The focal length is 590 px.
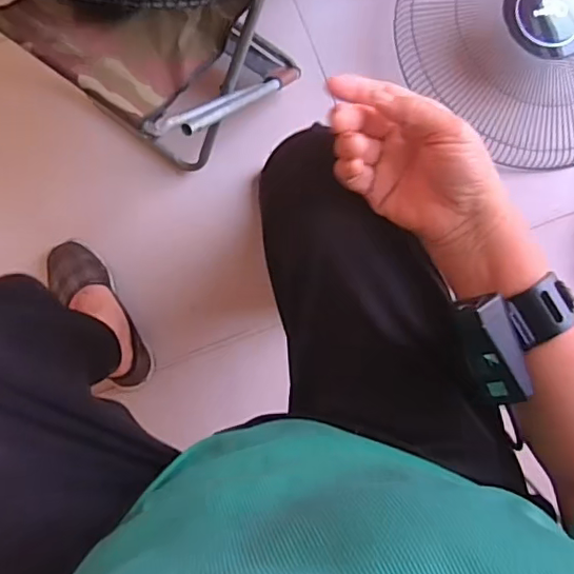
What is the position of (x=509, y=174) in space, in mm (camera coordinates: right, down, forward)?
(357, -184, 899)

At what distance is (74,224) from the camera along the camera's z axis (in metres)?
0.947

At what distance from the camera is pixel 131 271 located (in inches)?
36.74

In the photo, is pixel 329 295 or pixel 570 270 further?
pixel 570 270

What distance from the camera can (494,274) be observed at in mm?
381

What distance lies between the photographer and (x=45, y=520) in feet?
1.544

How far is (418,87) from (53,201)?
0.599 metres

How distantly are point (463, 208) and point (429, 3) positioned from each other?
58.4 centimetres

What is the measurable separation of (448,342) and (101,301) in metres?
0.570

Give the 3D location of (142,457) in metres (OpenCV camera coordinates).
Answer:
(-0.112, 0.133, 0.486)

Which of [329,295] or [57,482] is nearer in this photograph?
[329,295]

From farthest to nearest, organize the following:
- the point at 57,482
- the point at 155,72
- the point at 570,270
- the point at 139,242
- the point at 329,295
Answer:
1. the point at 139,242
2. the point at 570,270
3. the point at 155,72
4. the point at 57,482
5. the point at 329,295

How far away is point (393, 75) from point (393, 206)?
0.553 meters

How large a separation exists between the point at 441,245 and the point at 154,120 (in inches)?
14.91

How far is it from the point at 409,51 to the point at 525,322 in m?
0.610

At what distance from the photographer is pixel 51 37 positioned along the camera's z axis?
662 millimetres

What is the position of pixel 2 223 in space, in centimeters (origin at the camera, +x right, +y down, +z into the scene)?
(-44.4, -10.7, 95.1)

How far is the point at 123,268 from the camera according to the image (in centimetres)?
93.5

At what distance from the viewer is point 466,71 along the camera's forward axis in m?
0.840

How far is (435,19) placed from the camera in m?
0.816

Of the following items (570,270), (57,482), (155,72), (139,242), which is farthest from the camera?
(139,242)

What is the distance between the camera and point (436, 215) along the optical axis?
38.6 cm
